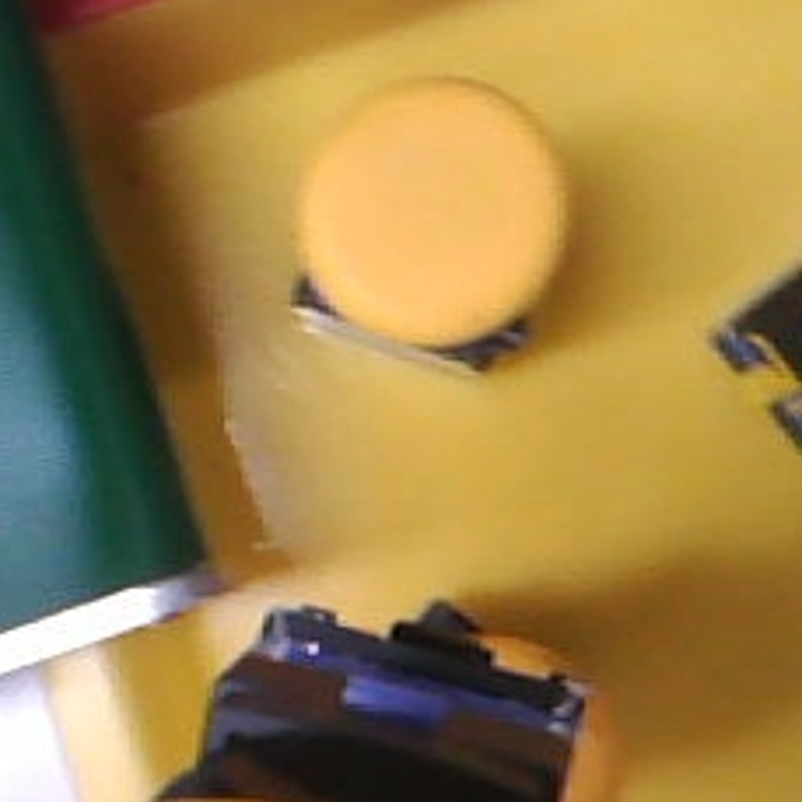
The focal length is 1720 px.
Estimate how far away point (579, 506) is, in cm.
31.7
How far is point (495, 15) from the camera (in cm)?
31.9
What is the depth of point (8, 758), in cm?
32.9
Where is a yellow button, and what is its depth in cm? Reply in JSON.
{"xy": [432, 211], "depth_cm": 24.4}
